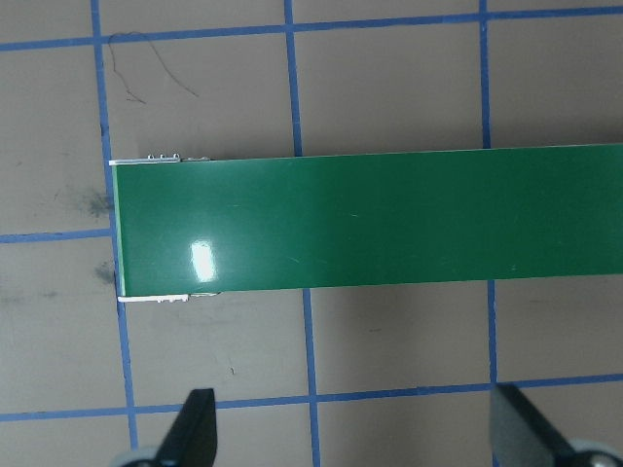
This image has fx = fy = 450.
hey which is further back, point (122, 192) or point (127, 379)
I'd go with point (127, 379).
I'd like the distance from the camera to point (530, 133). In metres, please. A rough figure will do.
Approximately 0.58 m.
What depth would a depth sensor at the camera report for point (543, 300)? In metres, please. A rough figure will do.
Close to 0.59 m.
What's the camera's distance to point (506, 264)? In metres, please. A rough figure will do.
Its depth is about 0.52 m.
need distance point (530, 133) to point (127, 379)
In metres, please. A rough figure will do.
approx 0.61 m
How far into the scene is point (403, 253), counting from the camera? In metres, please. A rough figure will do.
Close to 0.51 m.
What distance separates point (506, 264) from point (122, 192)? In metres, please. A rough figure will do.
Roughly 0.44 m in a straight line.
